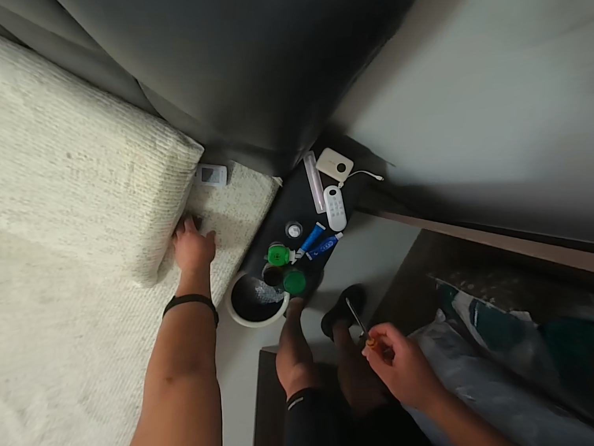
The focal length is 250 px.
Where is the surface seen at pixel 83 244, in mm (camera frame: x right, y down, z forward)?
(-456, 45, 541)

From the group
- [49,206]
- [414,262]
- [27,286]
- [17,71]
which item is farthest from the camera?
[414,262]

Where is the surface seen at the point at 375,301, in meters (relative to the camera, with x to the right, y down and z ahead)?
(0.403, 0.399, 1.294)

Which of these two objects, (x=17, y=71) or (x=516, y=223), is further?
(x=516, y=223)

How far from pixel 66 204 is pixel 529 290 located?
1.291m

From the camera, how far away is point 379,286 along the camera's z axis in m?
1.290

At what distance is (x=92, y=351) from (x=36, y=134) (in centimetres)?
54.9

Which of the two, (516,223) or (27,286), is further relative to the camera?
(516,223)

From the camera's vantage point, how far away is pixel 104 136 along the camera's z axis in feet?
1.572

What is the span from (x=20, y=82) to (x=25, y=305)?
53.3 centimetres

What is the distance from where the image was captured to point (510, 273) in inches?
34.16

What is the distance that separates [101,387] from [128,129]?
69.5 centimetres

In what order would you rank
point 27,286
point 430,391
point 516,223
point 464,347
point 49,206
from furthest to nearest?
point 464,347
point 516,223
point 27,286
point 49,206
point 430,391

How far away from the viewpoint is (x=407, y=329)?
50.35 inches

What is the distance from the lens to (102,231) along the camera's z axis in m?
0.537

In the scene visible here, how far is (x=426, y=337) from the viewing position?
1171 mm

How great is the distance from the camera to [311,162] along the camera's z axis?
2.139ft

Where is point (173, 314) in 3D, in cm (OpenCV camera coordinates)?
(-18.5, 13.7, 37.9)

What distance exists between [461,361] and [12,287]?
4.772 feet

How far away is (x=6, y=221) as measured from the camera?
53.2 centimetres

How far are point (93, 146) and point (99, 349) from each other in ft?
1.773

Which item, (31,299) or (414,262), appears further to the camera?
(414,262)

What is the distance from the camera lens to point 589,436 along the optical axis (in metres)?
0.737
